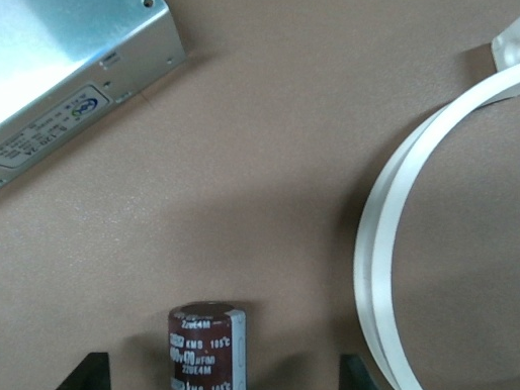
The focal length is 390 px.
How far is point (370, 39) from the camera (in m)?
0.166
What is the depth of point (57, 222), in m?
0.165
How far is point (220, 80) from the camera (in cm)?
16.5
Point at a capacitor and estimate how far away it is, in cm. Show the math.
Position in the image: (207, 370)
Edge pixels: (172, 374), (246, 373)
Size in the image = sqrt((246 - 172)**2 + (374 - 373)**2) = 74 px
Actual size ~ 2.7 cm
Distance = focal length * actual size / size in the image = 390 * 2.7 / 74 = 14.2 cm
